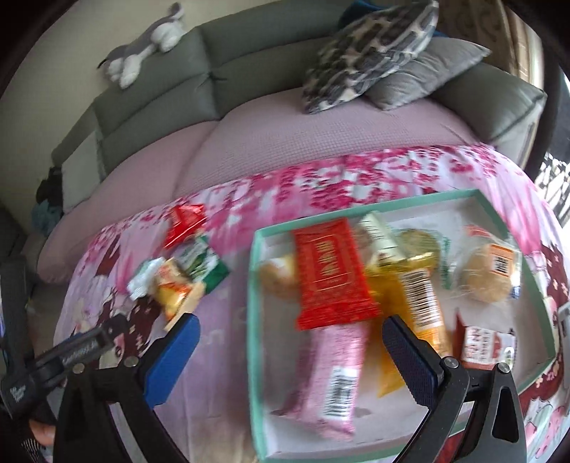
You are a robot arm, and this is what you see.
- Roughly how far is the surface at (284, 144) from the red bar at (330, 274) in the actual scene?
Options: 31.5 cm | 65.2 cm
- 31.5 cm
- Please report the distance between the lens and the surface at (408, 233).
Options: 13.9 cm | 38.1 cm | 19.5 cm | 27.2 cm
- 19.5 cm
- Is the red bar at (330, 274) less than 30 cm from the camera?
Options: Yes | No
- Yes
- Is the teal-rimmed tray at (255, 321) nearer the camera than the pink bar at (331, 374) is?
Options: No | Yes
- No
- Find the distance between the surface at (420, 271) and the camera.
Options: 1.9 cm | 7.4 cm | 14.4 cm | 3.8 cm
- 14.4 cm
- Could you figure out which of the surface at (230, 209) and the surface at (184, 100) is farther away?
Options: the surface at (184, 100) | the surface at (230, 209)
- the surface at (184, 100)
